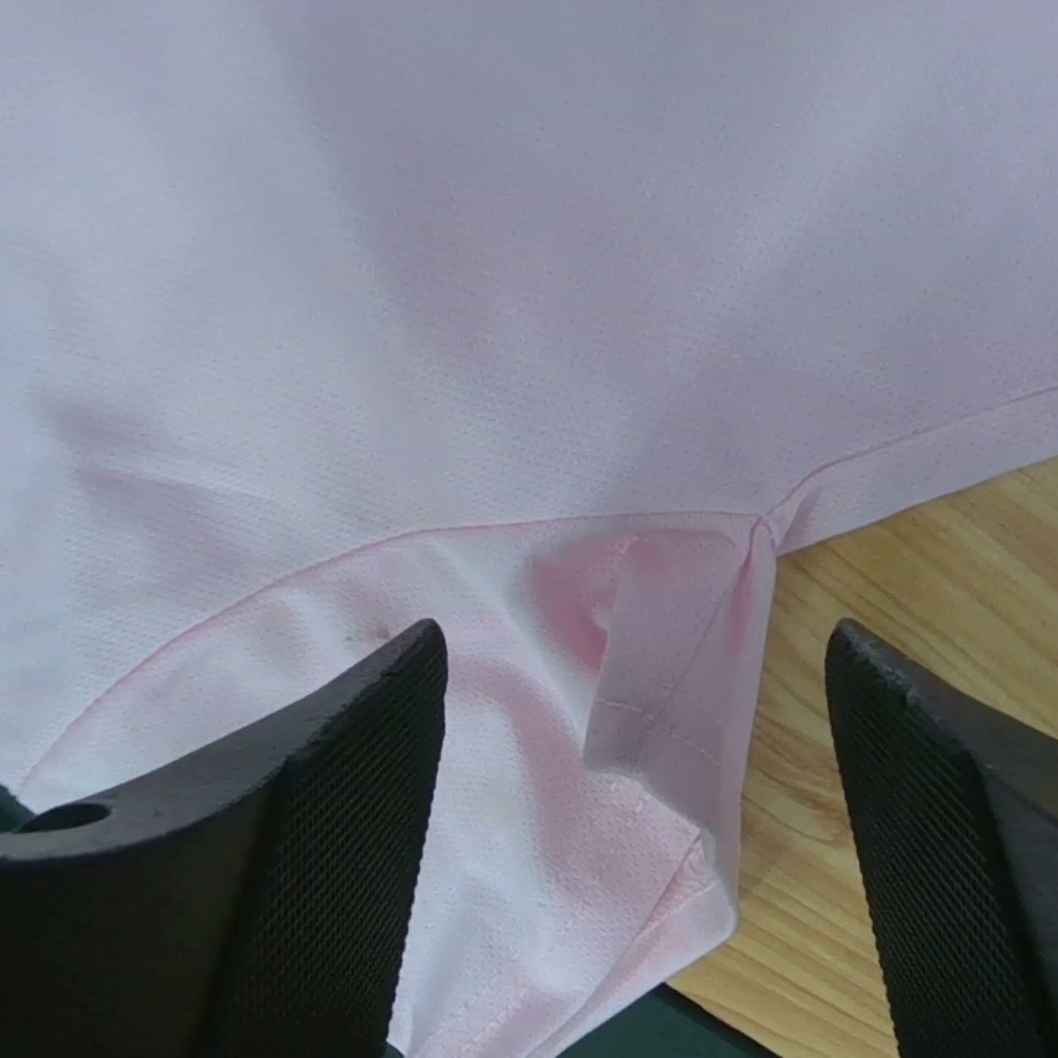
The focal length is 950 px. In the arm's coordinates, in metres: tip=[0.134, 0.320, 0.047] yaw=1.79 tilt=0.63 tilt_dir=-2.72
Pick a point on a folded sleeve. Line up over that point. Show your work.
Folded sleeve: pixel (666, 661)
Where the gripper would land: (668, 569)
Offset right in the image ≈ 0.000 m
Offset up in the image ≈ -0.016 m
Image right, in the arm's axes = (cos(yaw), sin(yaw)) = (cos(1.79), sin(1.79)) = (-0.217, 0.976)
Image up, in the arm's axes = (-sin(yaw), cos(yaw)) = (-0.976, -0.217)
Move = offset right · image right + offset up · image up = 0.000 · (-0.217, 0.976) + (-0.016) · (-0.976, -0.217) = (0.016, 0.003) m
New position = tip + move = (0.134, 0.320) + (0.016, 0.003) = (0.150, 0.323) m
Distance to move = √(0.016² + 0.003²) = 0.016 m
Lined up before the move (within 0.02 m)? 0.016 < 0.02, so yes
